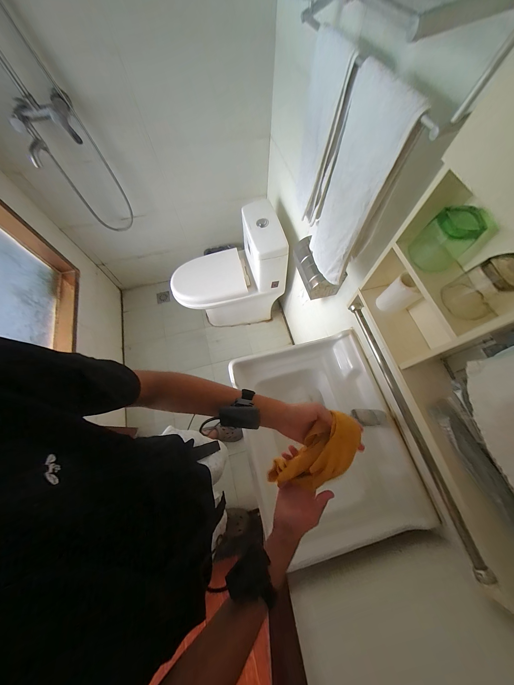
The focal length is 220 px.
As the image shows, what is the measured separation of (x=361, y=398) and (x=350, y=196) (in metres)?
0.593

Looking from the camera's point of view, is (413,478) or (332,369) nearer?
(413,478)

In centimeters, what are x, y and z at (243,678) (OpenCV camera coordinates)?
(-6.2, 150.2, 99.7)

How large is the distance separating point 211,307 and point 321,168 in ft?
2.931

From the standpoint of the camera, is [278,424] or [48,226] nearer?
[278,424]

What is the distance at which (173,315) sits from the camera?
1745mm

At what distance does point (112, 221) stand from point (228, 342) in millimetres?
986

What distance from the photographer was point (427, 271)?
412mm

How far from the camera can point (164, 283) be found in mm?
1864

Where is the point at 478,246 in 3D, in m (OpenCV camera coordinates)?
(0.349, -0.152, 0.352)

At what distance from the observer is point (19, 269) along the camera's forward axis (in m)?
1.042

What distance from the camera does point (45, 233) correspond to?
4.127 feet

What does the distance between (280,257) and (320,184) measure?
0.491 meters

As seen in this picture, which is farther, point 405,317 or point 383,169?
point 405,317

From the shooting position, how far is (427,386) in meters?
0.489

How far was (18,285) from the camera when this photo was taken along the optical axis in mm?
1010

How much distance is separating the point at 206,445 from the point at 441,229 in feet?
2.205

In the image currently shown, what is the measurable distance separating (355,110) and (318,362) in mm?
657

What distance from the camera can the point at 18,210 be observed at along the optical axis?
113.8cm

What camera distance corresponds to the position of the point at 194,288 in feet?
4.394

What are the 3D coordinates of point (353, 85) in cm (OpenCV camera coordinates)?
(18.9, -50.2, 43.6)

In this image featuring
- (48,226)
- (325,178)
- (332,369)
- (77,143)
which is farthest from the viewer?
(48,226)

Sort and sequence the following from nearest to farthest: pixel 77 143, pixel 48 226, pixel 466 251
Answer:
pixel 466 251 → pixel 77 143 → pixel 48 226
